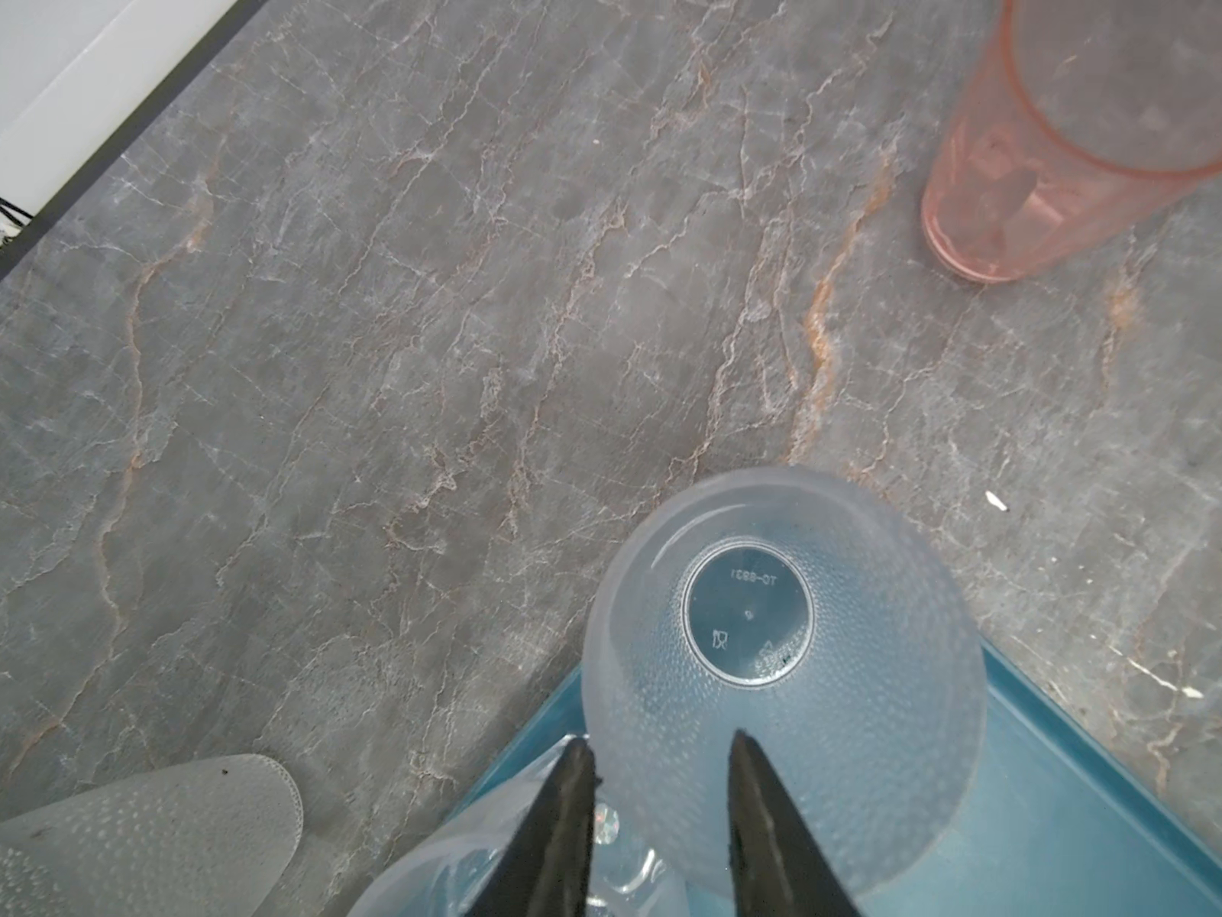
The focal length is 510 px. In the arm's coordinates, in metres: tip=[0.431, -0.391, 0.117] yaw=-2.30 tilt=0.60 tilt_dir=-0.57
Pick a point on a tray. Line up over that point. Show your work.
Tray: at (1063, 842)
Spot straight below the gripper: (689, 641)
Gap right in the image: about 0.130 m
Gap up in the image: about -0.061 m
Image right, in the arm's axes = (cos(yaw), sin(yaw)) = (cos(-2.30), sin(-2.30)) = (-0.666, -0.746)
Image up, in the arm's axes = (-sin(yaw), cos(yaw)) = (0.746, -0.666)
Move = gap right * image right + gap up * image up = 0.130 * (-0.666, -0.746) + (-0.061) * (0.746, -0.666) = (-0.132, -0.056) m
Goal = tip + move = (0.431, -0.391) + (-0.132, -0.056) = (0.299, -0.447) m
Length of the move = sqrt((-0.132)^2 + (-0.056)^2) = 0.143 m
Lined up before moving (within 0.02 m)? 0.143 >= 0.02, so no
